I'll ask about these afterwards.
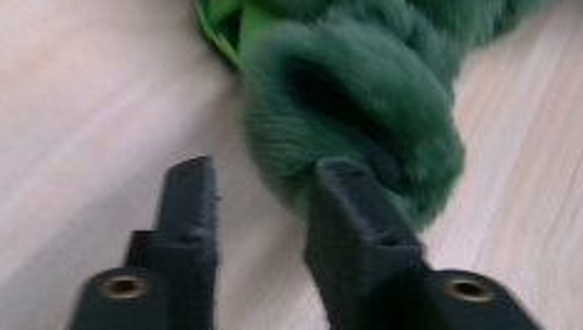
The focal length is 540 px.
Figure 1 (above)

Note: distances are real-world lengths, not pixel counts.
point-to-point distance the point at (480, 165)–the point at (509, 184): 1.3 centimeters
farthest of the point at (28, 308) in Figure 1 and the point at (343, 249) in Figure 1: the point at (28, 308) in Figure 1
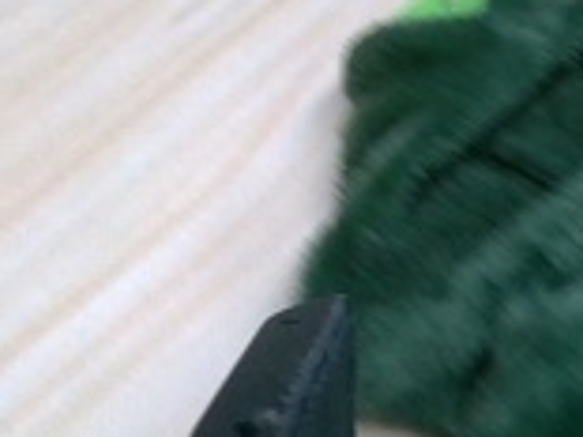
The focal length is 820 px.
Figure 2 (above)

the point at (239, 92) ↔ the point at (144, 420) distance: 10.1 centimeters
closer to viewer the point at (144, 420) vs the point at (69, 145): the point at (144, 420)
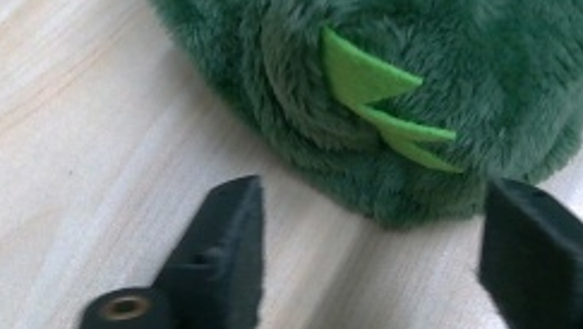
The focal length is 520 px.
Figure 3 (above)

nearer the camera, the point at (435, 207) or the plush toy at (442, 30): the plush toy at (442, 30)
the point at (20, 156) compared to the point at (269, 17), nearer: the point at (269, 17)
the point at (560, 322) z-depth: 7.1 centimeters
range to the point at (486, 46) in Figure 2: 19.9 centimeters
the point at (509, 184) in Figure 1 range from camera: 20.9 centimeters
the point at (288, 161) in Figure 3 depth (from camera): 14.7 centimeters
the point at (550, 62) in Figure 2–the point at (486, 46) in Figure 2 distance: 1.6 centimeters
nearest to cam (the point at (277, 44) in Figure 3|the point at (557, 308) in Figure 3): the point at (557, 308) in Figure 3
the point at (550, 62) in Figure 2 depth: 19.6 centimeters
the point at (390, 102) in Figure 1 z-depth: 11.0 centimeters
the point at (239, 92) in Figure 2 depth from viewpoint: 24.8 centimeters
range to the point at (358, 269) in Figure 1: 7.9 centimeters
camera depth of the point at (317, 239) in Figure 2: 19.9 centimeters
